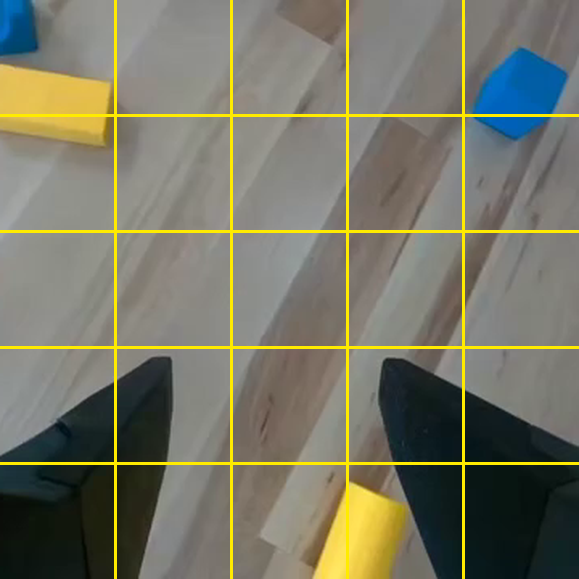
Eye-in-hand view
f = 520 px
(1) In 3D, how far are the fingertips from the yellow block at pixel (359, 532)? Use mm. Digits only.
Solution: 154
